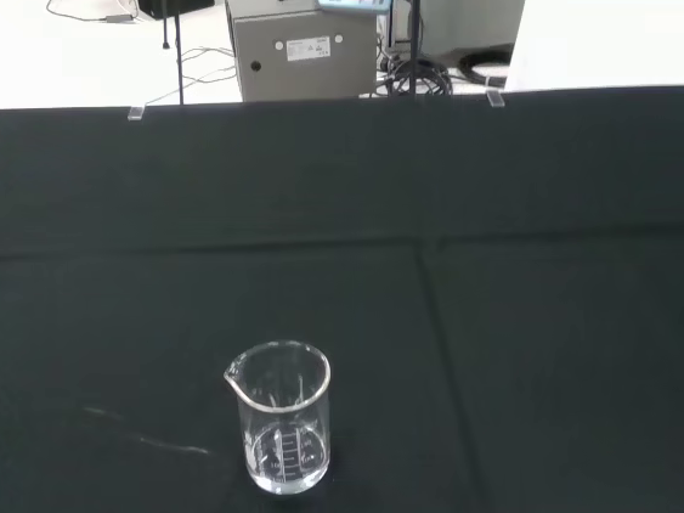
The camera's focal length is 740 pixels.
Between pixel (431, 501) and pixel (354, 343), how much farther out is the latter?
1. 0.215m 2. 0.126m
2
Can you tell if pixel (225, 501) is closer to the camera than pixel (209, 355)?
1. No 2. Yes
2
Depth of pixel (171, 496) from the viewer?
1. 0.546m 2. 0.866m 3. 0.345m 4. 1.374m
1
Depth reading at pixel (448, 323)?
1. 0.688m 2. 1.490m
1
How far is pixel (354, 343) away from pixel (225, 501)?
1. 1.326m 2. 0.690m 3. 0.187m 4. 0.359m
3
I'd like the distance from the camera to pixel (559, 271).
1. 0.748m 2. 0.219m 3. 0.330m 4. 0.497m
1
